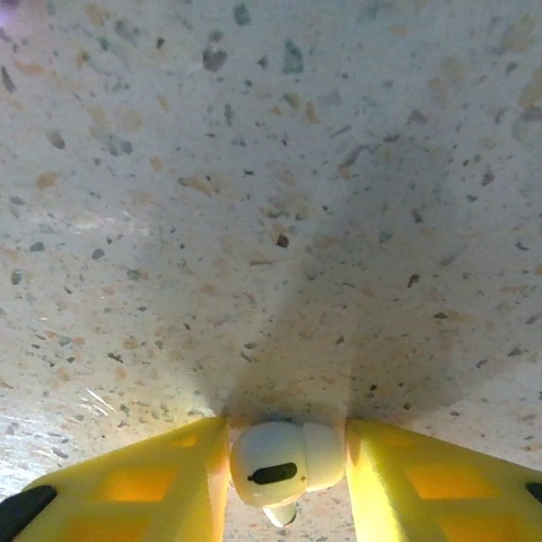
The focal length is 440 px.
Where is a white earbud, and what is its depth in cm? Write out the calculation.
Pixel: (281, 460)
Opposite edges: (242, 499), (324, 427)
Apparent span = √((324 − 242)² + (499 − 427)²) = 109 px
Actual span ≈ 2.1 cm
Distance = focal length × actual span ÷ apparent span = 440 × 2.1 ÷ 109 = 8.5 cm
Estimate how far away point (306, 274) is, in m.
0.071
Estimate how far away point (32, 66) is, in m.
0.057
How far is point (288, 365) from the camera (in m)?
0.082
